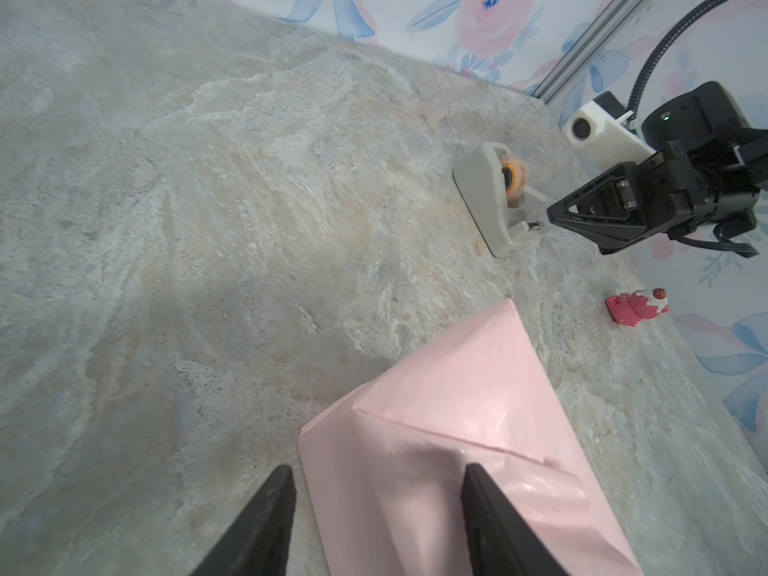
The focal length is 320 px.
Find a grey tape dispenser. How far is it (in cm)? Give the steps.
Pixel: (486, 199)
Edge pixels: (476, 147), (527, 248)
Apparent size = √((527 - 476)² + (248 - 147)²) = 113 px
Physical size ≈ 12.2 cm
Depth = focal length × physical size / apparent size = 320 × 12.2 / 113 = 34.5 cm
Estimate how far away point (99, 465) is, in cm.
15.8
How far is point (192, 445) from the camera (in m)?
0.177
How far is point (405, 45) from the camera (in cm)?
48.5
